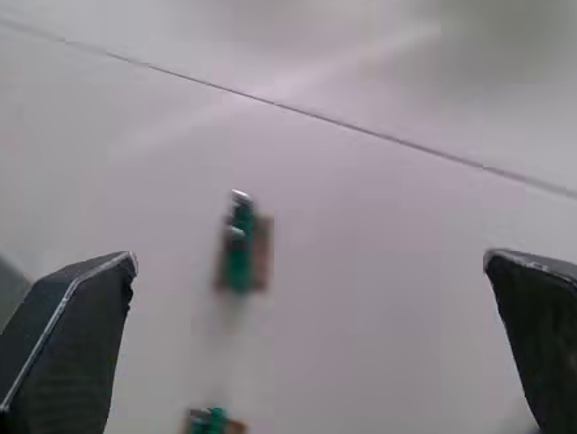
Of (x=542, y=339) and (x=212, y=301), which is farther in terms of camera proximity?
(x=212, y=301)

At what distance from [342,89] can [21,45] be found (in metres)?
0.241

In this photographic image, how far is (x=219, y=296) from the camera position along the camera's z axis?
0.246 meters

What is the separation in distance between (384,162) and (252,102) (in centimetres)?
9.1

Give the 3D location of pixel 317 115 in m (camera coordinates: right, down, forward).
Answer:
(0.017, -0.058, 0.298)

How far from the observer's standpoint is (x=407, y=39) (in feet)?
1.040

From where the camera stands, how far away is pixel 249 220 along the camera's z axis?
0.852 feet

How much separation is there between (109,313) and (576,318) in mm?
74

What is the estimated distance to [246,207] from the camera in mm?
262

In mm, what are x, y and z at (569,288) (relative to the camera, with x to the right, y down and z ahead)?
(41, 10, 75)

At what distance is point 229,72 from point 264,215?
11.3cm

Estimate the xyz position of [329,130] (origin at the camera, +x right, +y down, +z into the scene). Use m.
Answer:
(0.023, -0.049, 0.291)

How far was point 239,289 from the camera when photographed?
24.6 cm

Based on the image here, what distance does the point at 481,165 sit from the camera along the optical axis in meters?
0.266

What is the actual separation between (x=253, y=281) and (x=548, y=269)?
17.6cm

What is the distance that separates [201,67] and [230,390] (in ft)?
0.681

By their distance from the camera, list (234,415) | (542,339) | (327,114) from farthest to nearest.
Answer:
(327,114) → (234,415) → (542,339)

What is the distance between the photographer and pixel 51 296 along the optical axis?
7.2 cm

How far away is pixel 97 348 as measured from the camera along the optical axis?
80mm

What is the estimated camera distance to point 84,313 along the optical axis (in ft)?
0.248

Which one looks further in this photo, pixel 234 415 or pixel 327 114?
pixel 327 114

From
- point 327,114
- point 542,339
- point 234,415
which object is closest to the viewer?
point 542,339

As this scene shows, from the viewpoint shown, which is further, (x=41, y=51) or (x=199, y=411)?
(x=41, y=51)
